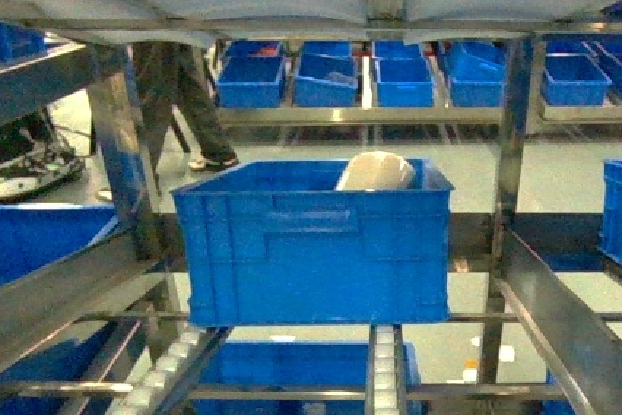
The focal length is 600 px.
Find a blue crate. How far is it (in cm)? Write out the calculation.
Location: (285, 249)
Edge pixels: (186, 244), (448, 240)
Size in pixels = √((448 - 186)² + (244 - 240)²) = 262 px
True size ≈ 29.9 cm
Depth = focal length × true size / size in pixels = 600 × 29.9 / 262 = 68.5 cm
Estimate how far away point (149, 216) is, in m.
1.04
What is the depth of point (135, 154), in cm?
97.4
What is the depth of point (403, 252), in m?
0.68
